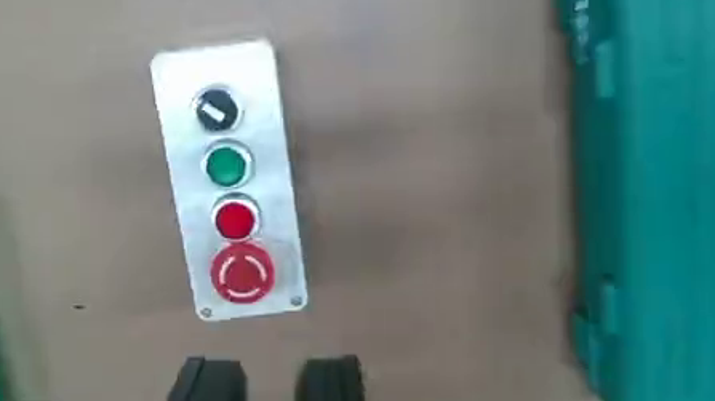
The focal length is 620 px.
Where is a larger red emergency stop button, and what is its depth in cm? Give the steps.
Position in the image: (240, 267)
Opposite edges: (211, 273), (274, 273)
Size in the image = 274 - 211 = 63 px
True size: about 3.7 cm
Distance from the camera = focal length * true size / size in the image = 620 * 3.7 / 63 = 36.4 cm
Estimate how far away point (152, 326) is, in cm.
46.8
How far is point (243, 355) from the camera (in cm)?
47.7
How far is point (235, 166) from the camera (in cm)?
36.1
